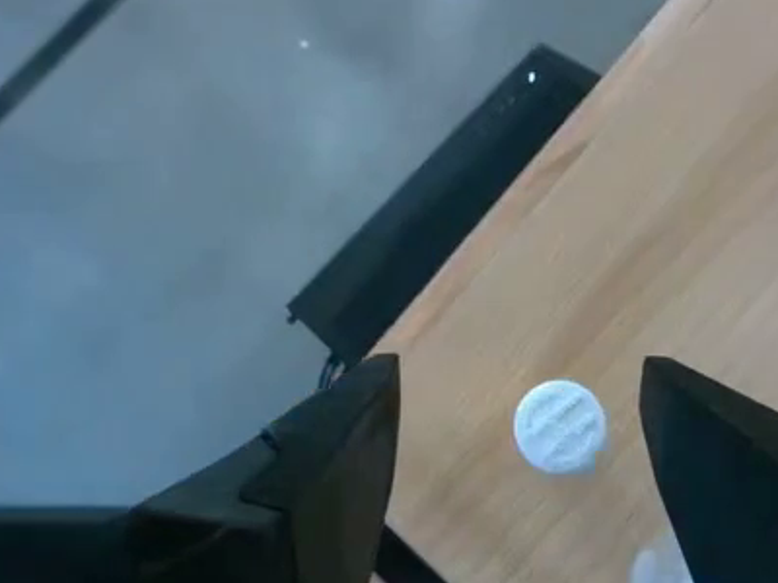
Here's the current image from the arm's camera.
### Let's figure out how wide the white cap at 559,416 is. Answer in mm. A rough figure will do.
It's about 18 millimetres across.

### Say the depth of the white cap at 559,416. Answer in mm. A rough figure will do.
Estimated at 124 millimetres.

